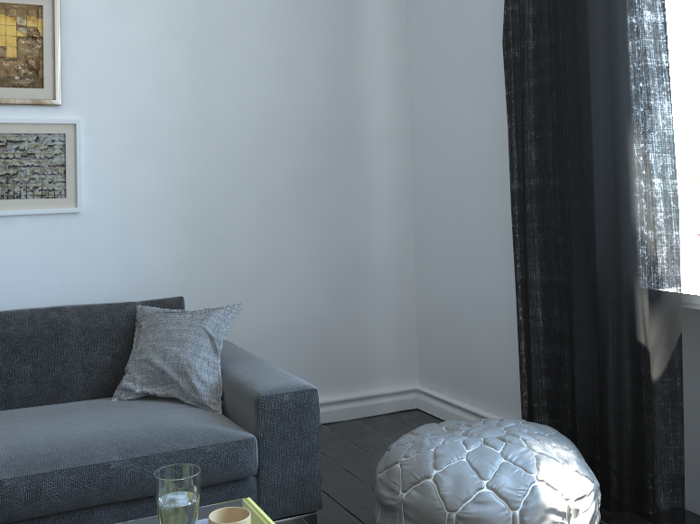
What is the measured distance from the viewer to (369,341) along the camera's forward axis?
410 centimetres

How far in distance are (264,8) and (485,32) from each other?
3.52 feet

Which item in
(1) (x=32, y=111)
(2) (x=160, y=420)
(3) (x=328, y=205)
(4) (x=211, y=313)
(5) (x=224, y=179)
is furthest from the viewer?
(3) (x=328, y=205)

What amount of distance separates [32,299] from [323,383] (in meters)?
1.43

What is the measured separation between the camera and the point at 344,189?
398cm

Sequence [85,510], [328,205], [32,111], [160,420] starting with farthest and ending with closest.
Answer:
[328,205] > [32,111] > [160,420] > [85,510]

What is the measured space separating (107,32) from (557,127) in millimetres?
1984

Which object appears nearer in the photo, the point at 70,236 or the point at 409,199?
the point at 70,236

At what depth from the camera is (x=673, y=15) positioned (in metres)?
2.80

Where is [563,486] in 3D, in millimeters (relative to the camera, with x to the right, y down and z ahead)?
(594, 620, 2335)

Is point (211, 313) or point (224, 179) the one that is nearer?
point (211, 313)

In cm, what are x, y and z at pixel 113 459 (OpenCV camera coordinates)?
(-70, 58, 242)

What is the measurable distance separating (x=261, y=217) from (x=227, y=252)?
0.77ft

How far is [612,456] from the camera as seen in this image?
2.79 m

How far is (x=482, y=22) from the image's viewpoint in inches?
137

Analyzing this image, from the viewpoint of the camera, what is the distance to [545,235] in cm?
302

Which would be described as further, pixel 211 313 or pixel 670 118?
pixel 211 313

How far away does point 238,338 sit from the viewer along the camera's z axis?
12.4 ft

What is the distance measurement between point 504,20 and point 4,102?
209 cm

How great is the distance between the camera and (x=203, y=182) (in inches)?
144

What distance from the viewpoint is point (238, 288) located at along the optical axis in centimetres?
377

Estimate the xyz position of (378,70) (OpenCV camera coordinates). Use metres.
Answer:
(0.15, -0.99, 4.02)

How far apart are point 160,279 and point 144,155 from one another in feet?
1.84
